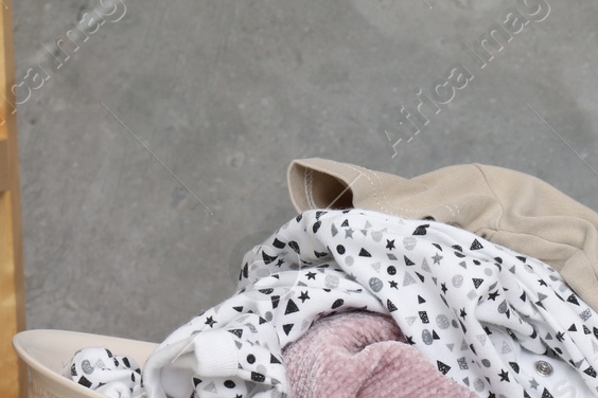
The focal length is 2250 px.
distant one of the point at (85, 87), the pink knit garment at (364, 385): The point at (85, 87)
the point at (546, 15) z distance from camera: 1.4m
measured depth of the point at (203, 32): 1.4m
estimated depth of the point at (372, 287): 1.1m
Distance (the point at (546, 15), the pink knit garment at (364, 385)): 0.4m
